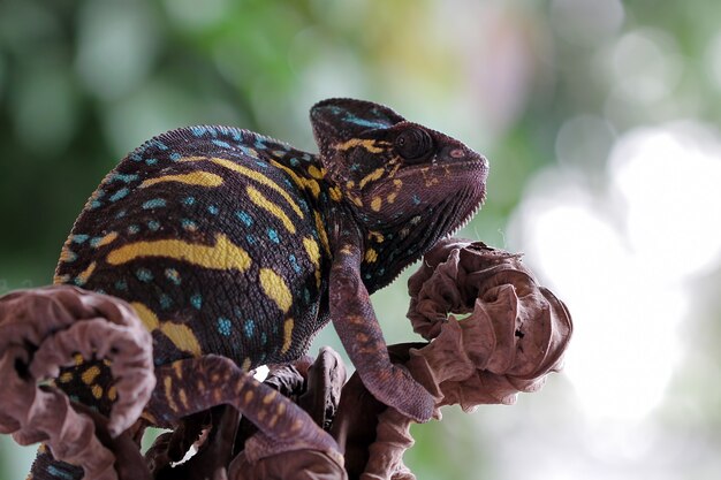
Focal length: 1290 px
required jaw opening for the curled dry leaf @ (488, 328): 4.5 cm
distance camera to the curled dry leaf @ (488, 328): 33.3 cm
